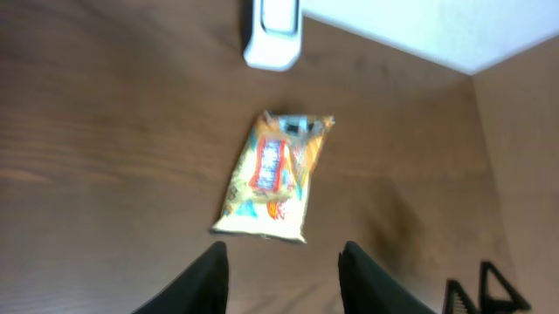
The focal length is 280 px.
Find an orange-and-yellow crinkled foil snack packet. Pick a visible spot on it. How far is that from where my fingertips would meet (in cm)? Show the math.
Where the fingertips would meet: pixel (278, 257), depth: about 9.5 cm
Orange-and-yellow crinkled foil snack packet: pixel (265, 206), depth: about 41.2 cm
Ahead = object depth - fingertip depth = 41.2 - 9.5 = 31.7 cm
Right of the fingertips: about -2.3 cm
Down from the fingertips: about 3.7 cm
Straight-line distance = sqrt(ahead^2 + right^2 + down^2) = sqrt(31.7^2 + (-2.3)^2 + 3.7^2) = 32.0 cm
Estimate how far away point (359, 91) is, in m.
0.64
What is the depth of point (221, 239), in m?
0.41
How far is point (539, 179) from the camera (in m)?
0.80
